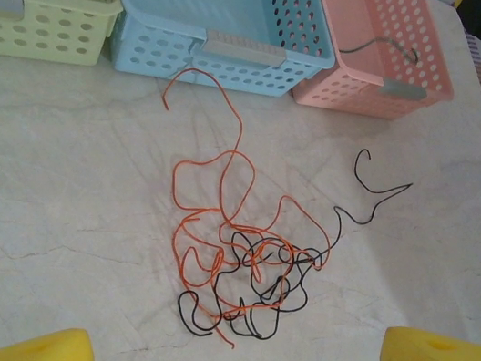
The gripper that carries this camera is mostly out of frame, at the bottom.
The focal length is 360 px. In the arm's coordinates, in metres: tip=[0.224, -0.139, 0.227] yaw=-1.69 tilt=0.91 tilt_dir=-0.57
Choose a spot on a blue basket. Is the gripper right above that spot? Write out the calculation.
Blue basket: at (168, 21)
Spot straight below the gripper: (97, 341)
Offset right in the image ≈ 0.010 m
Offset up in the image ≈ 0.225 m
Image right, in the arm's axes = (cos(yaw), sin(yaw)) = (cos(-1.69), sin(-1.69)) = (-0.119, -0.993)
Image up, in the arm's axes = (-sin(yaw), cos(yaw)) = (0.993, -0.119)
Move = offset right × image right + offset up × image up = 0.010 × (-0.119, -0.993) + 0.225 × (0.993, -0.119) = (0.222, -0.037) m
New position = tip + move = (0.224, -0.139) + (0.222, -0.037) = (0.446, -0.176) m
Length of the move = √(0.222² + (-0.037)²) = 0.225 m
Lined up (within 0.02 m)? 0.225 ≥ 0.02, so no
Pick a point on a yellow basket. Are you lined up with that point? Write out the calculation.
Yellow basket: at (63, 27)
Spot straight below the gripper: (97, 341)
Offset right in the image ≈ -0.058 m
Offset up in the image ≈ 0.218 m
Image right, in the arm's axes = (cos(yaw), sin(yaw)) = (cos(-1.69), sin(-1.69)) = (-0.119, -0.993)
Image up, in the arm's axes = (-sin(yaw), cos(yaw)) = (0.993, -0.119)
Move = offset right × image right + offset up × image up = -0.058 × (-0.119, -0.993) + 0.218 × (0.993, -0.119) = (0.223, 0.032) m
New position = tip + move = (0.224, -0.139) + (0.223, 0.032) = (0.447, -0.107) m
Length of the move = √(0.223² + 0.032²) = 0.225 m
Lined up (within 0.02 m)? 0.225 ≥ 0.02, so no
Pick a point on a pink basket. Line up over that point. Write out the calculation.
Pink basket: at (373, 82)
Spot straight below the gripper: (97, 341)
Offset right in the image ≈ 0.231 m
Offset up in the image ≈ 0.252 m
Image right, in the arm's axes = (cos(yaw), sin(yaw)) = (cos(-1.69), sin(-1.69)) = (-0.119, -0.993)
Image up, in the arm's axes = (-sin(yaw), cos(yaw)) = (0.993, -0.119)
Move = offset right × image right + offset up × image up = 0.231 × (-0.119, -0.993) + 0.252 × (0.993, -0.119) = (0.223, -0.259) m
New position = tip + move = (0.224, -0.139) + (0.223, -0.259) = (0.447, -0.398) m
Length of the move = √(0.223² + (-0.259)²) = 0.342 m
Lined up to begin with (within 0.02 m)? 0.342 ≥ 0.02, so no
